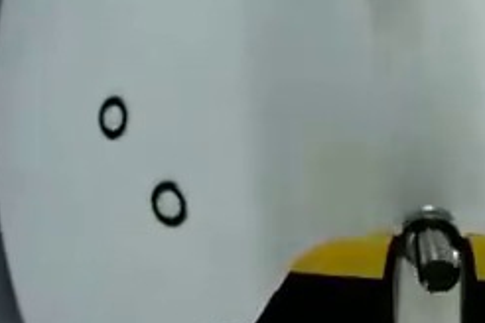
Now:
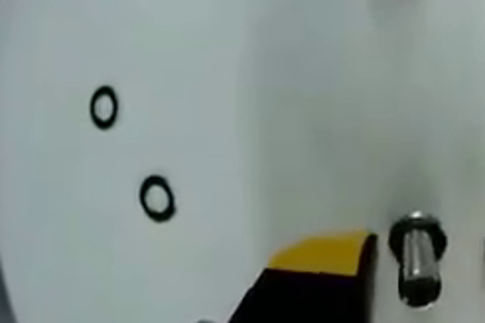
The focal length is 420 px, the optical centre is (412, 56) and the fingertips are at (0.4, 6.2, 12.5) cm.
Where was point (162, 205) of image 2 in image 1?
[173, 210]
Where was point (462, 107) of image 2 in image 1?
[460, 108]
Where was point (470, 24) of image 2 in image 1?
[464, 23]
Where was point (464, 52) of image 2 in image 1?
[459, 50]
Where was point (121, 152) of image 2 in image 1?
[131, 160]
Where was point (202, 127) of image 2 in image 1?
[210, 132]
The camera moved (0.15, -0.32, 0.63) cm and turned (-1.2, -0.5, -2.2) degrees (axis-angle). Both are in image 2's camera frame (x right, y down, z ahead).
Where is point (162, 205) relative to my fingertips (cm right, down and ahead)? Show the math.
Match in image 1: (173, 210)
Lens distortion: too large to triangulate
Estimated depth ≈ 13.8 cm
Right of the camera ≈ -10.0 cm
Down from the camera ≈ 5.9 cm
Offset = (right, down, depth) − fingertips = (-10.0, 5.9, 13.8) − (0.4, 6.2, 12.5) = (-10.4, -0.3, 1.3) cm
Between the fingers? no
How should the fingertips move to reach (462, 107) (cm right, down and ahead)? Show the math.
Match in image 1: (460, 108)
Lens distortion: small
Corrected for the turn = (460, 108) rotated by (1.2, 0.5, 2.2) degrees = (462, 101)
Shift in y = 101 − 107 = -6 px, too small to triangulate
Estimated depth ≈ 14.8 cm
Right of the camera = (x − centre x) × depth / focal length = (462 − 412) × 14.8 / 420 = 1.8 cm
Down from the camera = (y − centre y) × depth / focal length = (107 − 56) × 14.8 / 420 = 1.8 cm
Offset = (right, down, depth) − fingertips = (1.8, 1.8, 14.8) − (0.4, 6.2, 12.5) = (1.4, -4.4, 2.3) cm
Between the fingers? no
